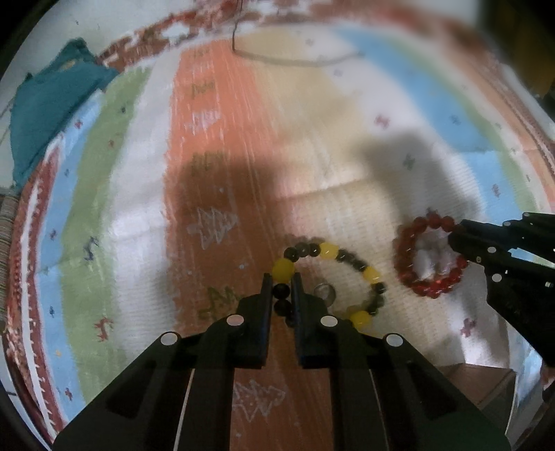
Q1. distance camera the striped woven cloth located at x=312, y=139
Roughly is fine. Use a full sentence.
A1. Measured from the camera, the striped woven cloth located at x=312, y=139 is 0.19 m away.

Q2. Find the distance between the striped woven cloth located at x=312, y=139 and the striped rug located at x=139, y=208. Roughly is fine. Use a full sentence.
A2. Measured point to point, the striped woven cloth located at x=312, y=139 and the striped rug located at x=139, y=208 are 0.18 m apart.

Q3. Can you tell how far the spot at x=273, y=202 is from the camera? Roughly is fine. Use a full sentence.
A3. From where the picture was taken, the spot at x=273, y=202 is about 0.17 m away.

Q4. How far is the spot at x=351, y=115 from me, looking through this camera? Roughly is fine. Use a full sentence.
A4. The distance between the lens and the spot at x=351, y=115 is 0.20 m.

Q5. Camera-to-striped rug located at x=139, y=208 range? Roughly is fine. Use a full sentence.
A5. The distance between the camera and the striped rug located at x=139, y=208 comes out to 0.17 m.

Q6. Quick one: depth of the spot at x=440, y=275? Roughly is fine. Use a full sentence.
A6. The scene depth at the spot at x=440, y=275 is 0.13 m.

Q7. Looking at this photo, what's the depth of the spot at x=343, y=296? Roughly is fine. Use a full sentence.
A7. Looking through the camera, the spot at x=343, y=296 is about 0.14 m away.

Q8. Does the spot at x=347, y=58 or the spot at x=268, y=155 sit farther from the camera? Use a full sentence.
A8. When the spot at x=347, y=58 and the spot at x=268, y=155 are compared by camera distance, the farther is the spot at x=347, y=58.

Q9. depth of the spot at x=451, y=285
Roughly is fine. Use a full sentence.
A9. From the lens, the spot at x=451, y=285 is about 0.12 m away.

